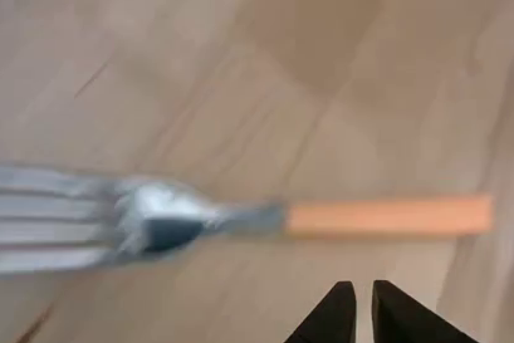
### I'm curious how wide the orange-tan handle is. I need it in mm. Answer in a sentence.
I'd put it at 15 mm.

### The orange-tan handle and the fork: which of them is farther from the lens? Tell me briefly.
Farther: the orange-tan handle

